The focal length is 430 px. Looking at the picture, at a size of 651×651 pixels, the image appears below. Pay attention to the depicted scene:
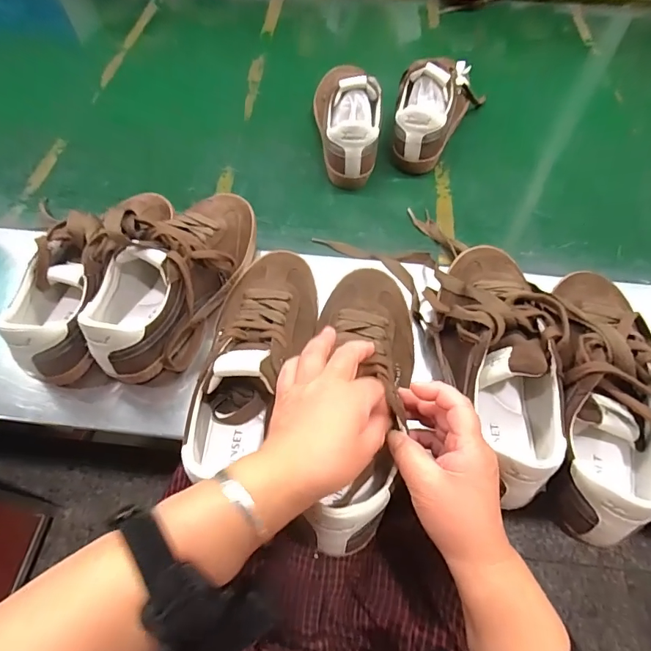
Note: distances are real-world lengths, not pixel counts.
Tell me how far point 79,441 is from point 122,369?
891 mm

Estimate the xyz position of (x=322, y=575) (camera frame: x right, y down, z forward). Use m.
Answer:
(-0.004, 0.266, 0.460)

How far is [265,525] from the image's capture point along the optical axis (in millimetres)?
251

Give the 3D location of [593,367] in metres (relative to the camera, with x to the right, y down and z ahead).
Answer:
(0.214, 0.034, 0.345)

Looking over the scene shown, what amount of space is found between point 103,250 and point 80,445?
915mm

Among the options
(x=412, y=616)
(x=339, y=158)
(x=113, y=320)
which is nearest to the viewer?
(x=412, y=616)

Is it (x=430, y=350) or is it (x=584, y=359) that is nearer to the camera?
(x=584, y=359)

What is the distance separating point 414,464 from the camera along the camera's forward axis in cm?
30.3

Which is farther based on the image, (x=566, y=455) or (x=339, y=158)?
(x=339, y=158)

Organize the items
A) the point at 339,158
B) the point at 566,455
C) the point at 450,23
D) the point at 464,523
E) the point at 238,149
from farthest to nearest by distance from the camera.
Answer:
the point at 450,23 → the point at 238,149 → the point at 339,158 → the point at 566,455 → the point at 464,523

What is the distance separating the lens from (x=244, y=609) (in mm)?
264

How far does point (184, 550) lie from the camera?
0.773 ft

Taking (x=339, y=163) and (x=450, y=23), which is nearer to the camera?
(x=339, y=163)

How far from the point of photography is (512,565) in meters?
0.272

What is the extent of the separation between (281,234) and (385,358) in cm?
27.5

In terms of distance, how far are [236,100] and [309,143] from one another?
169mm

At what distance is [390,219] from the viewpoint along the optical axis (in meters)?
0.598

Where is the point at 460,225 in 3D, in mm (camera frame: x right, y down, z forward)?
(183, -135, 585)

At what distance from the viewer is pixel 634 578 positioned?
3.157ft

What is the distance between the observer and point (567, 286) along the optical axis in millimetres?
447

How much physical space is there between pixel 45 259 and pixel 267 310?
22.1 centimetres

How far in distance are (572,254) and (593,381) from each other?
0.284 m

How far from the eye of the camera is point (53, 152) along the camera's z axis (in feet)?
2.164
